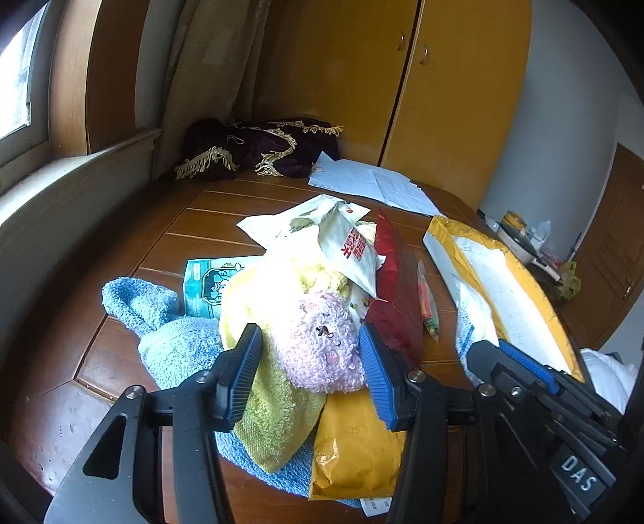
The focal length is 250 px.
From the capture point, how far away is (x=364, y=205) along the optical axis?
412 millimetres

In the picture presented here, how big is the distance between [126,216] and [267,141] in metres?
0.294

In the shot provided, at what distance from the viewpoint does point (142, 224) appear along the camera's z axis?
0.826ft

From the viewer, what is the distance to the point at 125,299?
5.37 inches

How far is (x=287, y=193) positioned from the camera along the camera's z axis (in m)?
0.387

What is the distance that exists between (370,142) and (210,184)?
483 millimetres

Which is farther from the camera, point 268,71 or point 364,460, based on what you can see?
point 268,71

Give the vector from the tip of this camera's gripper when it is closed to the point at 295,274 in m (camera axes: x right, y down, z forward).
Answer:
(-0.008, -0.029, 0.004)

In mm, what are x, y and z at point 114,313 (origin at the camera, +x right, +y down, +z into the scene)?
(-123, 31, 118)

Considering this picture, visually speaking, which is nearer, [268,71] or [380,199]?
[380,199]

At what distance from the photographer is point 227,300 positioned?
4.89 inches

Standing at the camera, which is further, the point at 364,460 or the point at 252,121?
the point at 252,121

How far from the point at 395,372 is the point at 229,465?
0.107m

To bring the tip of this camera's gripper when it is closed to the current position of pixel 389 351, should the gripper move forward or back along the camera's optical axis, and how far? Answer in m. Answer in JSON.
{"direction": "back", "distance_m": 0.037}

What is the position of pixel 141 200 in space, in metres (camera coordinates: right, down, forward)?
(-0.248, -0.093, 0.296)

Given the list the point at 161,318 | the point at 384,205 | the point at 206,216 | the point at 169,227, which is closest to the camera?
the point at 161,318

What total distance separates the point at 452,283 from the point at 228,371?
10.41 inches

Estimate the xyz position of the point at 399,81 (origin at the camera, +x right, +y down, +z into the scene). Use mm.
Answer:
(248, -501, 513)

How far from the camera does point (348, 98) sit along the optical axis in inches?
21.92

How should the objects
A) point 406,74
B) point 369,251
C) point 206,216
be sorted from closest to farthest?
point 369,251, point 206,216, point 406,74

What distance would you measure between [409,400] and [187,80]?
0.466 metres

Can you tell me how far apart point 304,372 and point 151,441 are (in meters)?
0.068

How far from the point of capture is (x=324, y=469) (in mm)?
88

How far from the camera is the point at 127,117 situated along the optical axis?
0.228 m

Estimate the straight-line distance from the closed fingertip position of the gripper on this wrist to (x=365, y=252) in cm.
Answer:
6.3

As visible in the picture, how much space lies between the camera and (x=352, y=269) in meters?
0.139

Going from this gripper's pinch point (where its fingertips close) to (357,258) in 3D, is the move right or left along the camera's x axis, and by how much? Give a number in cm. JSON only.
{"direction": "right", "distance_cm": 2.9}
